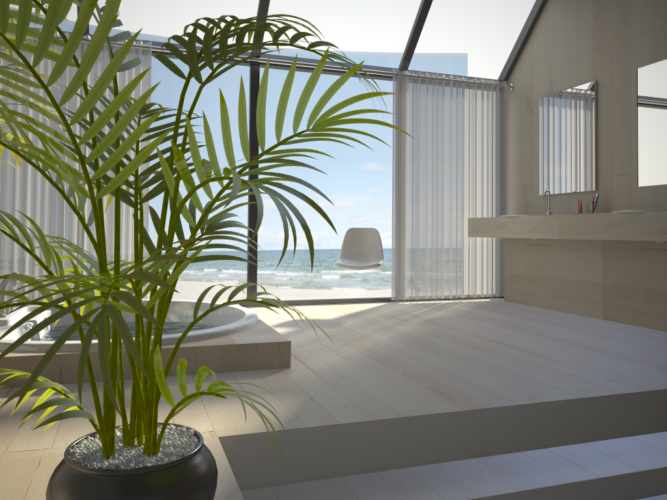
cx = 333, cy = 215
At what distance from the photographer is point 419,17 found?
4.97 m

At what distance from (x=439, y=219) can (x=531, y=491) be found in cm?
362

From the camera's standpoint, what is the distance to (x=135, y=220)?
3.73ft

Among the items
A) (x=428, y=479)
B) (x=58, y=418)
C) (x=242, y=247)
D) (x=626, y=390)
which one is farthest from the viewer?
(x=242, y=247)

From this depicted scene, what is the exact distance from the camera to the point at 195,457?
41.3 inches

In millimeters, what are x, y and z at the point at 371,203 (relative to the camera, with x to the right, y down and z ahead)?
(1029, -323, 15565)

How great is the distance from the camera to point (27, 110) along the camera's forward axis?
4192 millimetres

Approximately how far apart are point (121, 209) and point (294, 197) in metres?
11.0

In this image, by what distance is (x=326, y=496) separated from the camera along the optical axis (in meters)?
1.76

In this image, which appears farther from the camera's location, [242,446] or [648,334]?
[648,334]

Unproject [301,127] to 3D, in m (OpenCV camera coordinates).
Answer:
(-0.85, -2.36, 15.43)

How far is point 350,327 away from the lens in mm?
3824

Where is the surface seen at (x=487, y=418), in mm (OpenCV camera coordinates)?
(557, 737, 2086)

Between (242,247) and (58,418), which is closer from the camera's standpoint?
(58,418)

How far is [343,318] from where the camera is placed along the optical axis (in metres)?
4.26

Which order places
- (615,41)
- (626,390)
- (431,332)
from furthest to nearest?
1. (615,41)
2. (431,332)
3. (626,390)

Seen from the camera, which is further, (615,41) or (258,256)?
(258,256)

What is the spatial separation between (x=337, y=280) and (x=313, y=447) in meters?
13.6

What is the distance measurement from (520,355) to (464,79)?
10.3 ft

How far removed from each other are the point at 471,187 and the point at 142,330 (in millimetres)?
4785

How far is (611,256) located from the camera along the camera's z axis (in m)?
4.22

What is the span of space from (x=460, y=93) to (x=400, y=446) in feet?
13.4

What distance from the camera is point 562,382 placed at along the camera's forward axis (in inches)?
97.1
